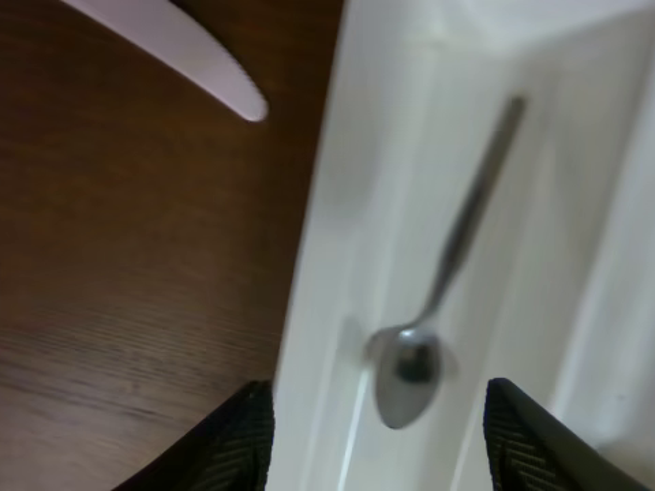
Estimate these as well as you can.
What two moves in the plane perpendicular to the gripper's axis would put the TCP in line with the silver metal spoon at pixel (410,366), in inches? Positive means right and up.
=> (0.5, -2.5)
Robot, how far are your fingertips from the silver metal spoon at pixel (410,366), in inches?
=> 4.2
